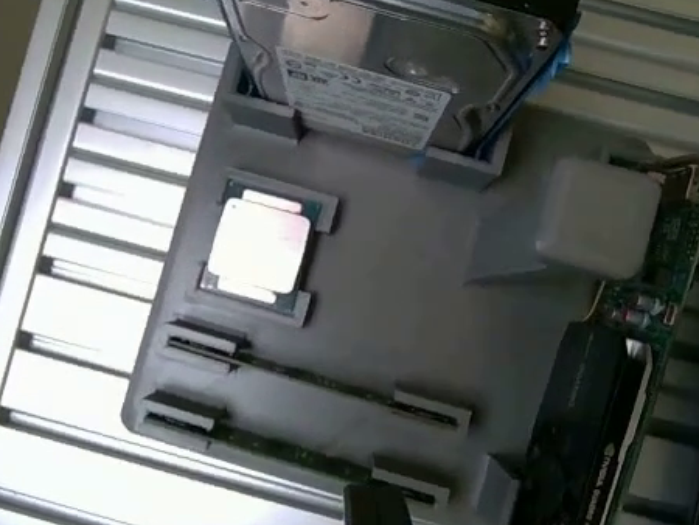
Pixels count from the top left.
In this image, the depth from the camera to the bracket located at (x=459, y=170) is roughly 10.8 inches.
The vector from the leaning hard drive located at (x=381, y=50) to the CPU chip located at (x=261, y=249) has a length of 4.9 inches.
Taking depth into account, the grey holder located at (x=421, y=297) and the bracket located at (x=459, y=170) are 2.5 inches apart.
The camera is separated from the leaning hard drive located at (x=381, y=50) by 7.4 inches.
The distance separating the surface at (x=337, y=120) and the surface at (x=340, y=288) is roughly 3.2 inches.
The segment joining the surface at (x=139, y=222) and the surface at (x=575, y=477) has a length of 9.1 inches.
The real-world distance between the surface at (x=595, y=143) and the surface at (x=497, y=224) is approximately 3.7 inches.
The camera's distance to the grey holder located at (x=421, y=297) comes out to 11.8 inches.
